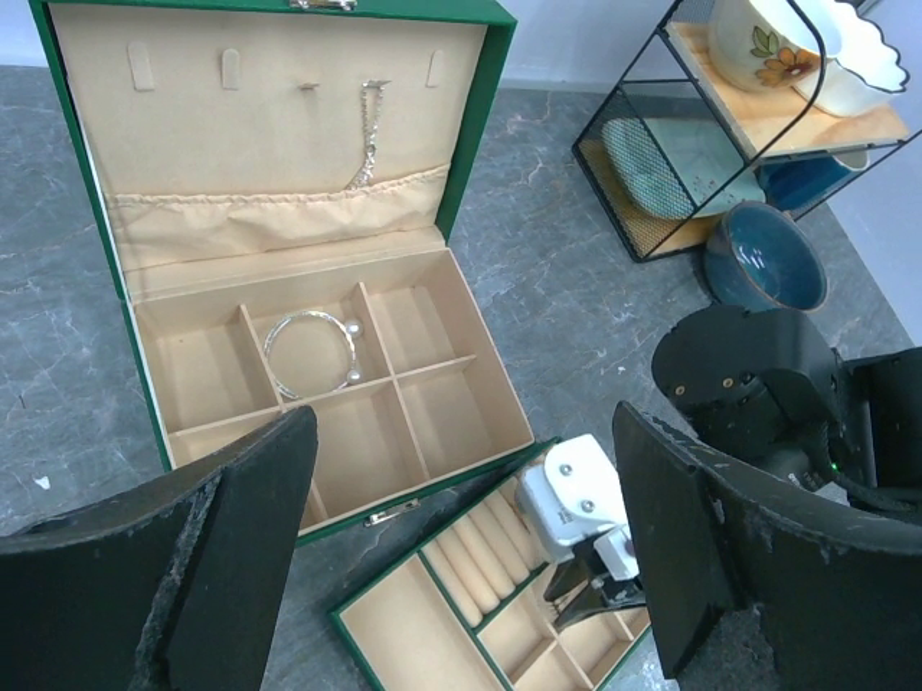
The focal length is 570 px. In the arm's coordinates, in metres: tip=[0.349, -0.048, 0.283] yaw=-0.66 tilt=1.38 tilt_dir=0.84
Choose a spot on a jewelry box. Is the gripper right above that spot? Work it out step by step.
Jewelry box: at (277, 150)
Spot straight below the gripper: (327, 553)
Error right in the picture ≈ -0.070 m
Error up in the picture ≈ 0.203 m
Picture right, in the arm's axes = (cos(yaw), sin(yaw)) = (cos(-0.66), sin(-0.66)) = (0.790, -0.613)
Picture up, in the arm's axes = (-sin(yaw), cos(yaw)) = (0.613, 0.790)
Move = error right × picture right + error up × picture up = -0.070 × (0.790, -0.613) + 0.203 × (0.613, 0.790) = (0.069, 0.203) m
Goal = tip + move = (0.349, -0.048) + (0.069, 0.203) = (0.418, 0.155) m
Length of the move = √(0.069² + 0.203²) = 0.214 m
Lined up (within 0.02 m)? 0.214 ≥ 0.02, so no
